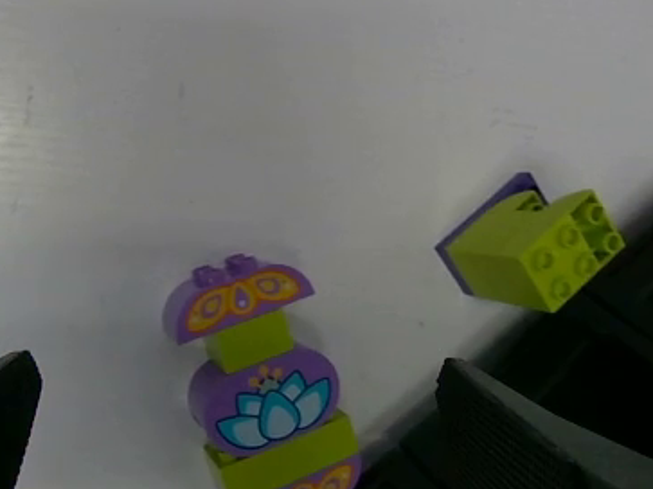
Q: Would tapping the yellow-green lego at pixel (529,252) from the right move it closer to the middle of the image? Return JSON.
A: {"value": "yes"}
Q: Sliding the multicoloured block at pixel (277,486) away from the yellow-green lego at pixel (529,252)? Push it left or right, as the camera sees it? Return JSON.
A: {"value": "left"}
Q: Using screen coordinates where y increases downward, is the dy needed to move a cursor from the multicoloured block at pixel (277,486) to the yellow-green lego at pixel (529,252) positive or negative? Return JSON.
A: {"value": "negative"}
